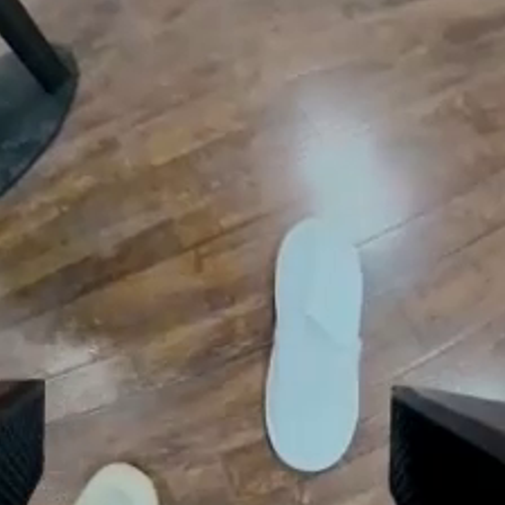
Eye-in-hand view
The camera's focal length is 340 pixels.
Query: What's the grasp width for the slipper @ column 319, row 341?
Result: Roughly 10.8 centimetres
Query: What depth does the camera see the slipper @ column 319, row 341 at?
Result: Roughly 39.9 centimetres
